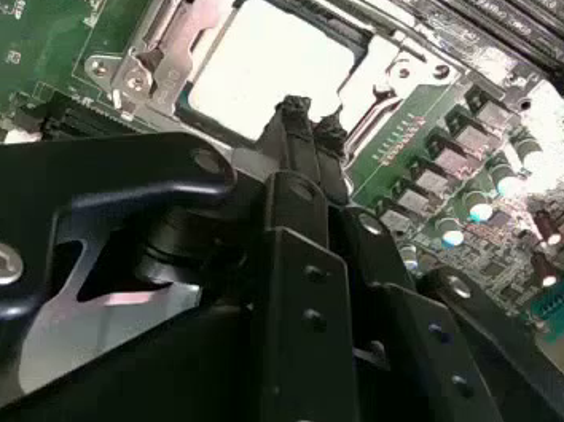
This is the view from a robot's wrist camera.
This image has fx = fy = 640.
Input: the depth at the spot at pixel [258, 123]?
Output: I'd say 9.9 inches.
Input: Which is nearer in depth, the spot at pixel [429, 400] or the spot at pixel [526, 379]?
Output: That would be the spot at pixel [429, 400].
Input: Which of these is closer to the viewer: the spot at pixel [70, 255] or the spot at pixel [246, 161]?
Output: Should be the spot at pixel [70, 255].
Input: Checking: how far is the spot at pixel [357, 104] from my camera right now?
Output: 9.8 inches from the camera.
